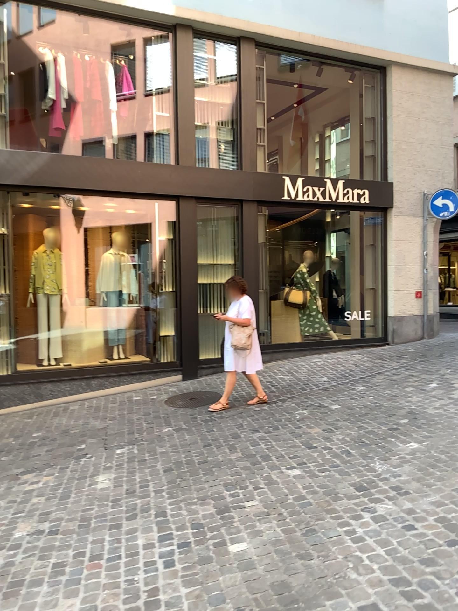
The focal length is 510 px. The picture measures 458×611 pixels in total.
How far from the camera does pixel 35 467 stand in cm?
459

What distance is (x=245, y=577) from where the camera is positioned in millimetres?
2516

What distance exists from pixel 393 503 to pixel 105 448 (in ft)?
9.36

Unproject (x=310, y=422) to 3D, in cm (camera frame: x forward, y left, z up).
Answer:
(500, -79, -117)

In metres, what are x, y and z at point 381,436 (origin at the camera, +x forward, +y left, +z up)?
(4.34, -1.30, -1.14)

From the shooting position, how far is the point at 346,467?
12.4 ft

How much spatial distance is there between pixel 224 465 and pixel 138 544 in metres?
1.26

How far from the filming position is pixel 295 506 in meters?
3.26

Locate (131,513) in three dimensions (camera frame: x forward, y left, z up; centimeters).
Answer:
(343, 67, -141)

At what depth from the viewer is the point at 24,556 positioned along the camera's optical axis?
9.88 feet

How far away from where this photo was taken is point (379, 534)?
277 centimetres

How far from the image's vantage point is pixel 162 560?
9.06 ft

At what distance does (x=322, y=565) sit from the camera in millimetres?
2545

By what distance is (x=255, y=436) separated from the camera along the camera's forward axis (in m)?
4.75
